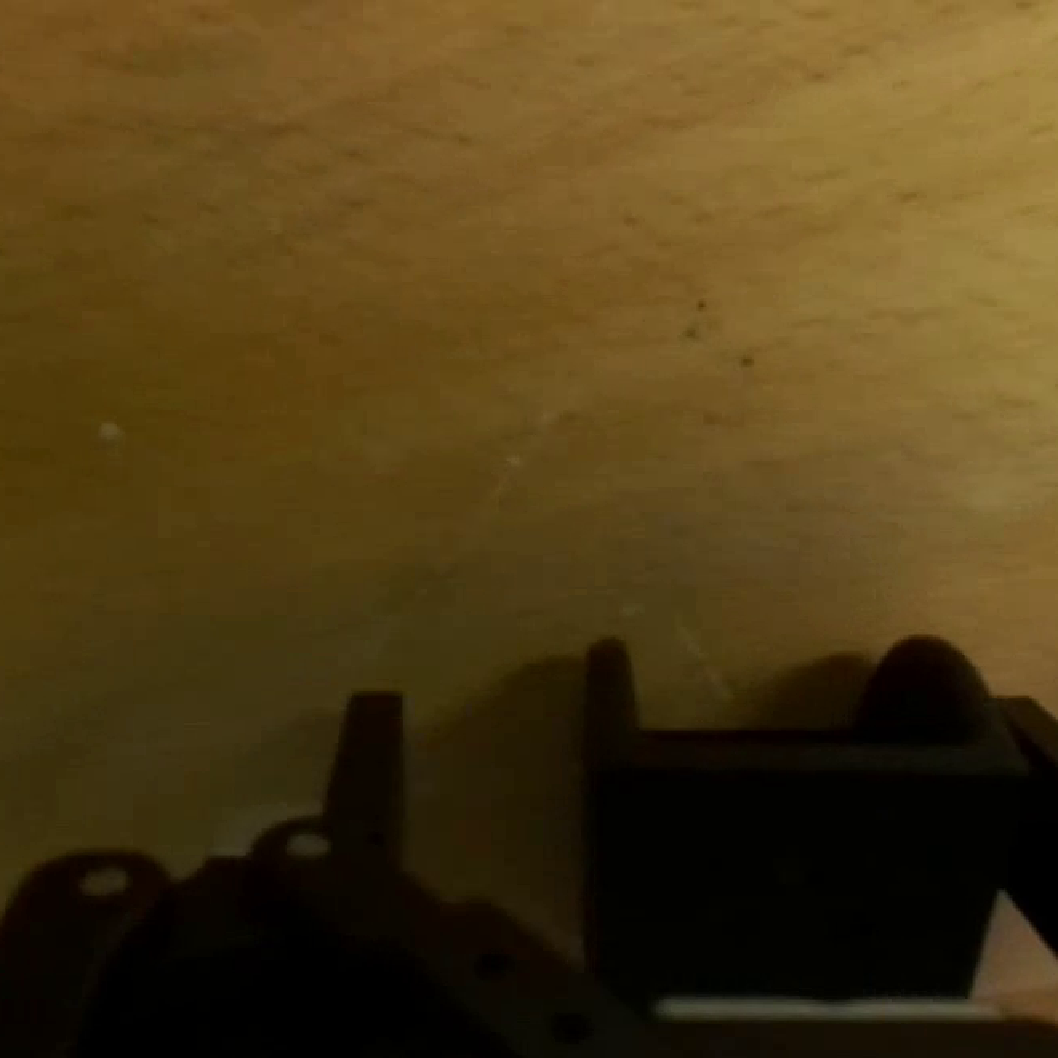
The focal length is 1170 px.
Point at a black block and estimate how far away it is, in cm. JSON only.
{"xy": [802, 866], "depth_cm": 13.9}
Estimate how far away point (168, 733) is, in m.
0.185
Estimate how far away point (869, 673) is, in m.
0.171
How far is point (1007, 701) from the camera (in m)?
0.157
